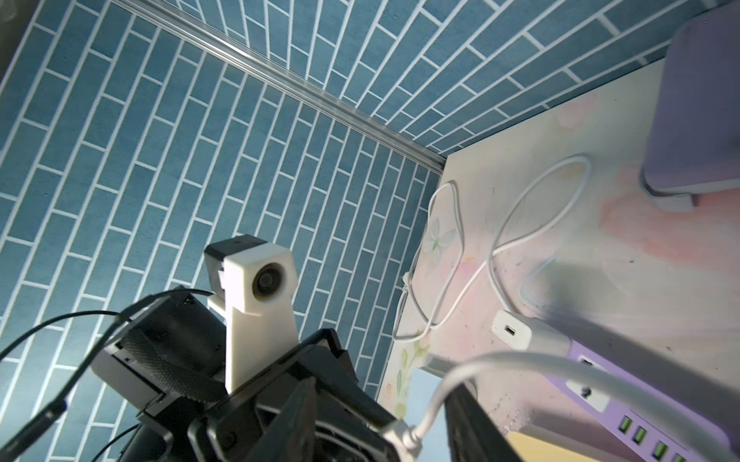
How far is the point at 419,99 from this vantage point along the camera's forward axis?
0.527 meters

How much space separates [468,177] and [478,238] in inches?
6.01

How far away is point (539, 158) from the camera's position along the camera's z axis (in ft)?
1.346

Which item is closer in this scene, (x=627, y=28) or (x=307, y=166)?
(x=627, y=28)

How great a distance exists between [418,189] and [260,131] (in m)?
0.418

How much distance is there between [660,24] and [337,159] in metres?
0.547

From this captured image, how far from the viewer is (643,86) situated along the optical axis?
30.8 cm

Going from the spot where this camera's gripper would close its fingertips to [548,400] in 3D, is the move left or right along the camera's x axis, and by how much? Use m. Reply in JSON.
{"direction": "right", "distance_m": 0.198}

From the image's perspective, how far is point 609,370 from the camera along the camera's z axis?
0.768 feet

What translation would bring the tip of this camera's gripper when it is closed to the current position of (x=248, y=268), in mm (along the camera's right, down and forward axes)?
(-62, -37, 32)

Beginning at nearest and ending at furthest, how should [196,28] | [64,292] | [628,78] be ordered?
1. [628,78]
2. [64,292]
3. [196,28]

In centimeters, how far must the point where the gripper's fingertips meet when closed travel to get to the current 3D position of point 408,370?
50.2

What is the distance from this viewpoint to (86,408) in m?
0.480

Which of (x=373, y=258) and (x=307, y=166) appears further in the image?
(x=373, y=258)

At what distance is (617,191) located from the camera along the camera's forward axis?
299mm

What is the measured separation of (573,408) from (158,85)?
831 mm

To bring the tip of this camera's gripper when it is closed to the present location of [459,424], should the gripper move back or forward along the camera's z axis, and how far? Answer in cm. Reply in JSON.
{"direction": "back", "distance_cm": 2.0}

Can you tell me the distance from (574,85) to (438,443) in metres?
0.526

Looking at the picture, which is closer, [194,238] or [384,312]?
[194,238]

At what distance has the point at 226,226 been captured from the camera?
570 mm

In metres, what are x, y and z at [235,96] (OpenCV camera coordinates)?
(-0.306, -0.295, 0.574)

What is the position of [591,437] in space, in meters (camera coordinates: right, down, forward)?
(0.212, 0.180, 0.252)

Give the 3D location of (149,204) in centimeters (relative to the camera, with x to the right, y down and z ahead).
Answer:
(-45.2, -6.5, 52.4)

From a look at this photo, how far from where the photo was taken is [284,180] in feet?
2.009

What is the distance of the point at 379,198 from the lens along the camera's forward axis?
689mm

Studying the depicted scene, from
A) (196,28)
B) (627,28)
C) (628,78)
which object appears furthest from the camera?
(196,28)

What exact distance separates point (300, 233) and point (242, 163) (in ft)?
0.637
